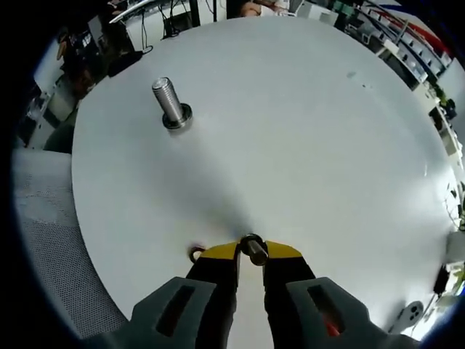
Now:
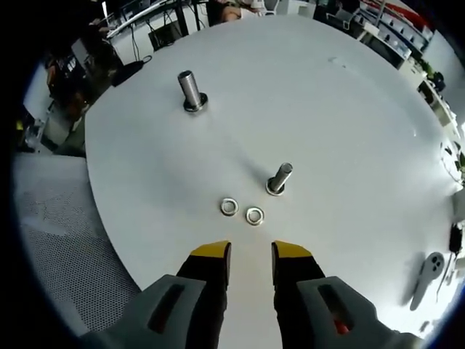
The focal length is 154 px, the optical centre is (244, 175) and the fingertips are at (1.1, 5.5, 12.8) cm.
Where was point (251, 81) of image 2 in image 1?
[253, 92]
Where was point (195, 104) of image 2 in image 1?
[175, 119]
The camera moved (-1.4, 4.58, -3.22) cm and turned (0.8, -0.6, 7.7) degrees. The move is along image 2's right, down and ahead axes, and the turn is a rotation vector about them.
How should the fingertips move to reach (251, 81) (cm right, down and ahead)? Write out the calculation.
Same point in image 1: (253, 92)
Lens distortion: too large to triangulate
Depth ~ 21.3 cm
Right of the camera ~ 1.2 cm
Down from the camera ~ -14.9 cm
From the fingertips = (right, down, depth) - fingertips = (1.2, -14.9, 21.3) - (1.1, 5.5, 12.8) = (0.1, -20.4, 8.5) cm
Between the fingers? no
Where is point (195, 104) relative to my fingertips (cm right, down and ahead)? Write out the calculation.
Same point in image 1: (175, 119)
Lens distortion: too large to triangulate
Depth ~ 17.4 cm
Right of the camera ~ -6.3 cm
Down from the camera ~ -9.0 cm
From the fingertips = (right, down, depth) - fingertips = (-6.3, -9.0, 17.4) - (1.1, 5.5, 12.8) = (-7.4, -14.5, 4.6) cm
Between the fingers? no
